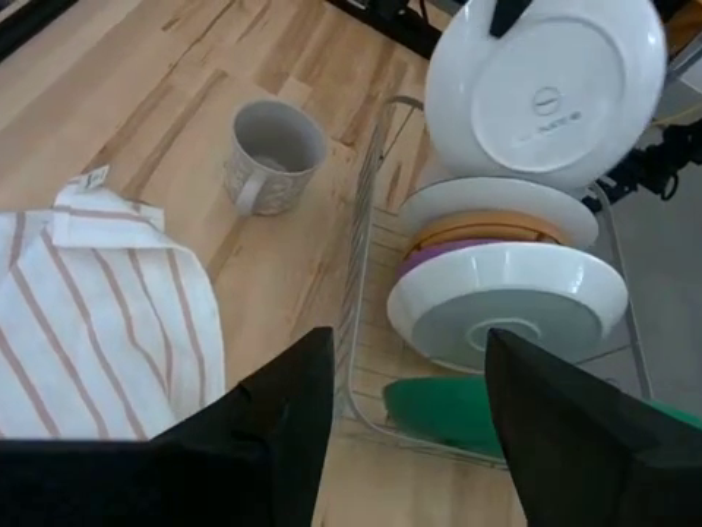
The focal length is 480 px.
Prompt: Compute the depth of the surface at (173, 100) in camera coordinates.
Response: 60.1 cm

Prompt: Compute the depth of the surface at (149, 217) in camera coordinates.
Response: 45.5 cm

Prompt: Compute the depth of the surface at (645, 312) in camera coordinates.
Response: 182.9 cm

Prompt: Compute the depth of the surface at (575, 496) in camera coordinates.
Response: 6.4 cm

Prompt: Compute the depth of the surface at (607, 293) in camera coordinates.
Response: 38.1 cm

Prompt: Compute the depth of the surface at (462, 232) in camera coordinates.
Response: 44.6 cm

